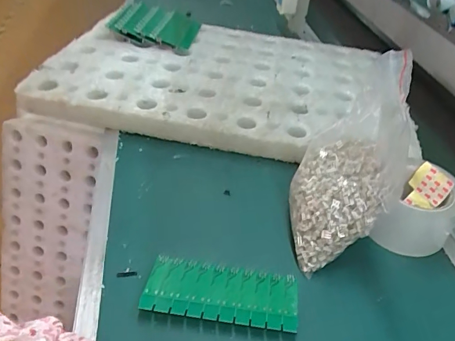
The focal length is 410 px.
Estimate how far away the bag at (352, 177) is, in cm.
42.4
